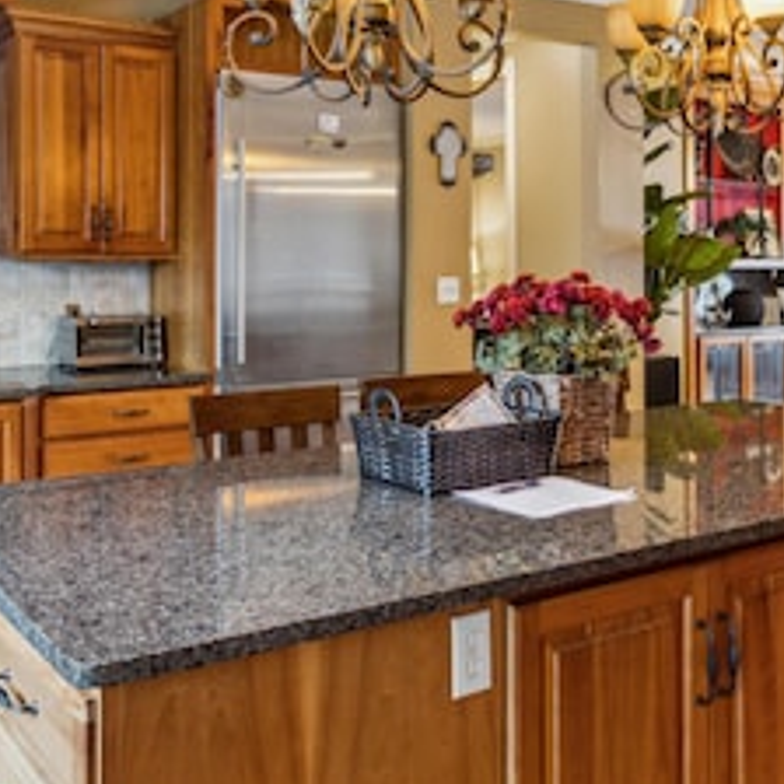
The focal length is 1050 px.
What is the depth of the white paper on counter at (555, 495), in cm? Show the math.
Opposite edges: (454, 495), (633, 496)
Physical size: about 32.9 cm
Size in pixels = sqrt((633 - 454)^2 + (496 - 495)^2) = 179 px
Depth = focal length * physical size / size in pixels = 1050 * 32.9 / 179 = 193.0 cm
